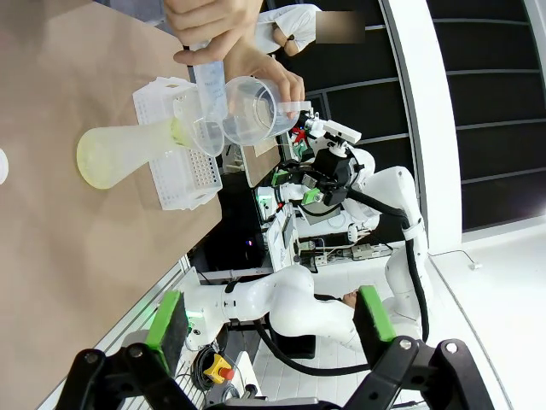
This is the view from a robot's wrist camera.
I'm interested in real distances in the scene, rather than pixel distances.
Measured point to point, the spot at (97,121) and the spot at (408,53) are 4.55 m apart.
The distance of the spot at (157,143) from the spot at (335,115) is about 4.45 m.
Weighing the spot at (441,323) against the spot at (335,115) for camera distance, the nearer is the spot at (441,323).
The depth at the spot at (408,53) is 3.79 m.
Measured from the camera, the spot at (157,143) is 0.42 m away.
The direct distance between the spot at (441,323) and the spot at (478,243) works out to 2.00 m.
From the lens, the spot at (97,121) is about 0.47 m away.
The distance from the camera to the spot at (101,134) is 0.44 m.
